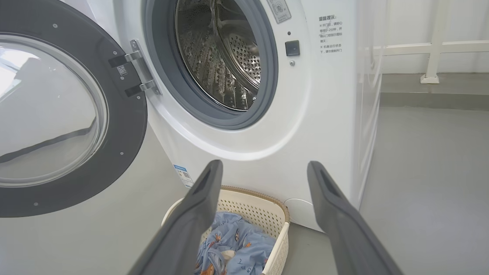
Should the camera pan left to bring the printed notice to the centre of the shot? no
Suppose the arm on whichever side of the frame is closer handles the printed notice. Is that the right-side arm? yes
